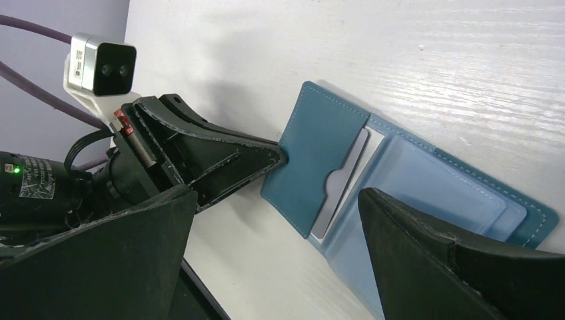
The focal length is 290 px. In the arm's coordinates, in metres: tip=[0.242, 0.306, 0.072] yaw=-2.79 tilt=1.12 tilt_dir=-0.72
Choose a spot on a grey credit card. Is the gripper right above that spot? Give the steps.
Grey credit card: at (338, 178)
Spot straight below the gripper: (344, 188)
Offset right in the picture ≈ -0.005 m
Offset up in the picture ≈ 0.007 m
Picture right, in the arm's axes = (cos(yaw), sin(yaw)) = (cos(-2.79), sin(-2.79)) = (-0.939, -0.344)
Picture up, in the arm's axes = (-sin(yaw), cos(yaw)) = (0.344, -0.939)
Move = offset right · picture right + offset up · picture up = -0.005 · (-0.939, -0.344) + 0.007 · (0.344, -0.939) = (0.007, -0.005) m
Target = tip + move = (0.242, 0.306) + (0.007, -0.005) = (0.249, 0.301) m
Distance to move = √(0.007² + (-0.005)²) = 0.009 m
Lined up (within 0.02 m)? 0.009 < 0.02, so yes
